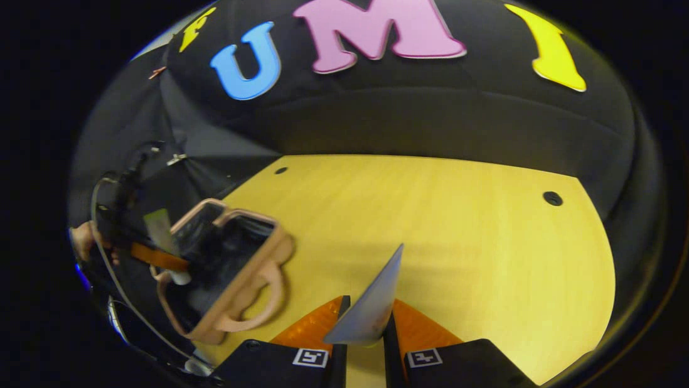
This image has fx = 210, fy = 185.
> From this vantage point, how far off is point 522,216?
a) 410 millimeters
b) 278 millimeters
b
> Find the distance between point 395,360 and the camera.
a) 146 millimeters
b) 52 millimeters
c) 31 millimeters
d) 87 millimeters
b
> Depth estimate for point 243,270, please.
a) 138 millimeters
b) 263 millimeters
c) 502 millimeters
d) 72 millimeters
b
